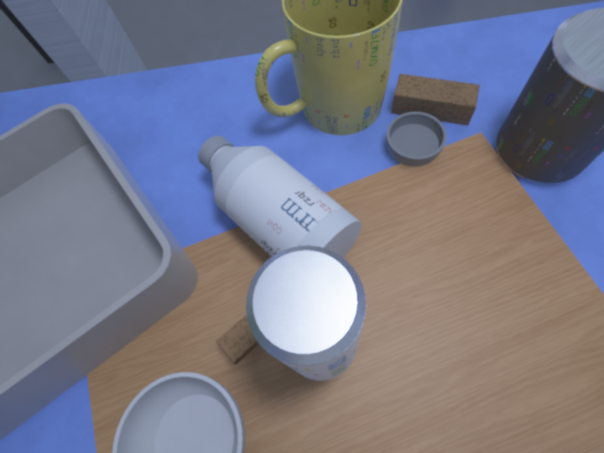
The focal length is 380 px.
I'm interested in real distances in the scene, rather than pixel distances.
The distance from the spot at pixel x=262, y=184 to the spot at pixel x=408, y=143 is 6.0 in.
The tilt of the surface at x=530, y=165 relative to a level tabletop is 90 deg.
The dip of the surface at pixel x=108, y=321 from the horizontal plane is 89 deg.
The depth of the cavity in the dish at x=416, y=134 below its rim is 0.5 in.
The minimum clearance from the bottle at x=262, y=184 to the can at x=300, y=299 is 0.4 in.
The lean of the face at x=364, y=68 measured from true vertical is 1 deg.
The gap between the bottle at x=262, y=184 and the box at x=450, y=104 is 4.8 in.
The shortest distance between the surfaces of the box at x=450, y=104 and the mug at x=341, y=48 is 0.3 in.
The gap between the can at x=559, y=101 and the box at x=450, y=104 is 1.0 in.
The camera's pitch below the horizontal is 65 deg.
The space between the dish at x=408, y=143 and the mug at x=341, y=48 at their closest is 0.7 in.
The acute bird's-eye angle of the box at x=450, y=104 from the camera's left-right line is 17 deg.
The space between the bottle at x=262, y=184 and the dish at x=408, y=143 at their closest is 3.1 in.
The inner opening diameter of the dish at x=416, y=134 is 1.8 in.
